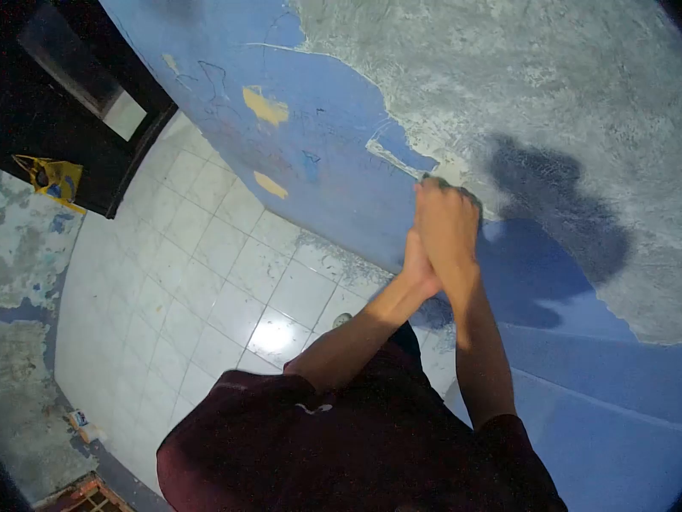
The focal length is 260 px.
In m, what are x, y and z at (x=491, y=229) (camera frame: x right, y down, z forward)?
(0.260, -0.048, 0.400)

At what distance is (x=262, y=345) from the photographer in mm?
1385

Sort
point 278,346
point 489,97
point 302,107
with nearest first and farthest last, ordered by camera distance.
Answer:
point 489,97 → point 302,107 → point 278,346

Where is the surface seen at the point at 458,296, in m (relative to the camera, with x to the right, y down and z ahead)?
(0.143, 0.049, 0.294)

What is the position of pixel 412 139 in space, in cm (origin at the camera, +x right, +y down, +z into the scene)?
(9.3, -15.4, 31.3)

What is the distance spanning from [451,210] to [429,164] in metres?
0.106

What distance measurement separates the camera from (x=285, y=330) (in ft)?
4.613

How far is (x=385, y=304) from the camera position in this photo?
1.205 feet

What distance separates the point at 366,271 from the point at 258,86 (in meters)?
1.184

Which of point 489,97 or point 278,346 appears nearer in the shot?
point 489,97

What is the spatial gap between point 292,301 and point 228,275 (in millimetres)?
421

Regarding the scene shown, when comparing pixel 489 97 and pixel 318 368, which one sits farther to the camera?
pixel 318 368

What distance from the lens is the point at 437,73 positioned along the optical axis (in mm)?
192

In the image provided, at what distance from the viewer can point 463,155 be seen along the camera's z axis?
11.24 inches

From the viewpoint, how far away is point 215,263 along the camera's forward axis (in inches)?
57.73

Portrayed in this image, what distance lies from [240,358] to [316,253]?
765mm

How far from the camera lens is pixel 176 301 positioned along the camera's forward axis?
1.420 m

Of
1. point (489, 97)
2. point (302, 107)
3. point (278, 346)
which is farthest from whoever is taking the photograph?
point (278, 346)

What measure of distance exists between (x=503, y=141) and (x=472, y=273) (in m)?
0.161

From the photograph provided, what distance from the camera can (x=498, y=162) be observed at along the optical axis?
25.6cm

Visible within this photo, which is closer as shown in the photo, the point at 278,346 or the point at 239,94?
the point at 239,94

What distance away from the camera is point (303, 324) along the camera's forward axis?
141.5cm

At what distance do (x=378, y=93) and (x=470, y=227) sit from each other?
19.3 centimetres
